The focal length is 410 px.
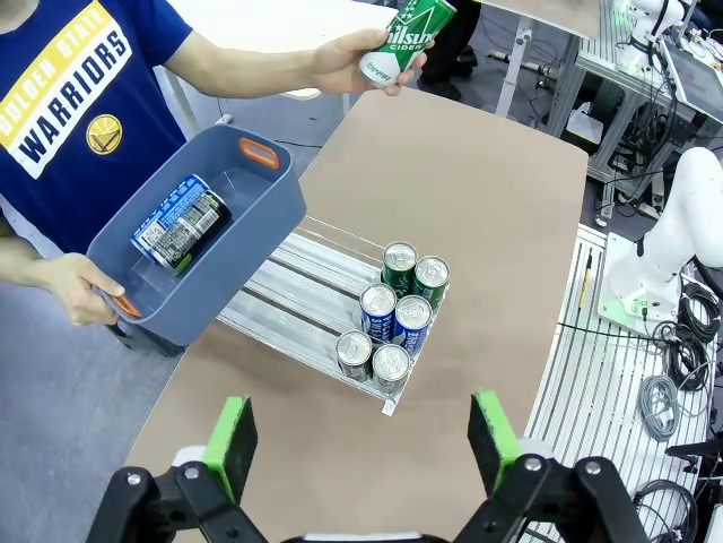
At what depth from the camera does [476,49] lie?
2569 millimetres

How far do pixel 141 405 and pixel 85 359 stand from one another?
0.41 meters

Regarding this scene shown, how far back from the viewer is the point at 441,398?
64.1 centimetres

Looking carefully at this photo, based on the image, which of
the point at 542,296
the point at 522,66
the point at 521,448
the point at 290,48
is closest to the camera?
the point at 521,448

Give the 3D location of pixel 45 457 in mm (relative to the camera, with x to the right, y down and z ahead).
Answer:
(-1479, 856, 1336)

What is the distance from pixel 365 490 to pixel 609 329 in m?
0.65

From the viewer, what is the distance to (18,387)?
1.49 meters

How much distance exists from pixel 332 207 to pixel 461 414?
46.9 cm

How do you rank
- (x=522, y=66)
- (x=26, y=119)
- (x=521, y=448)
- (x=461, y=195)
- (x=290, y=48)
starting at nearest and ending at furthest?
1. (x=521, y=448)
2. (x=26, y=119)
3. (x=461, y=195)
4. (x=290, y=48)
5. (x=522, y=66)

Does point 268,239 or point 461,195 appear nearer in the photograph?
point 268,239

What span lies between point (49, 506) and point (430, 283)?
196.2 cm

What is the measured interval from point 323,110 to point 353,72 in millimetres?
1876

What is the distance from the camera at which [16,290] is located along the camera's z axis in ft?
5.77

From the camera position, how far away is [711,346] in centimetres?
78.0

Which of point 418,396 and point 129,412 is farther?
point 129,412

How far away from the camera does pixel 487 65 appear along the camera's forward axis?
248.0cm

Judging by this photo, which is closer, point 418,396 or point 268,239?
point 268,239

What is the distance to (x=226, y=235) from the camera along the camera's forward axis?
42.3cm

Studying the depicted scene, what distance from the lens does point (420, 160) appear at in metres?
0.88

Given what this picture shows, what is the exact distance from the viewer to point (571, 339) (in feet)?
2.67

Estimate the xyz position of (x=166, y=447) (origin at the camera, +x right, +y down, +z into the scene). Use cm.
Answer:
(-34.1, 30.1, 60.5)

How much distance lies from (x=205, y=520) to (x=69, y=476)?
195.8 centimetres

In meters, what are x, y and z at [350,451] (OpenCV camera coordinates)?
(-0.019, 0.283, 0.606)
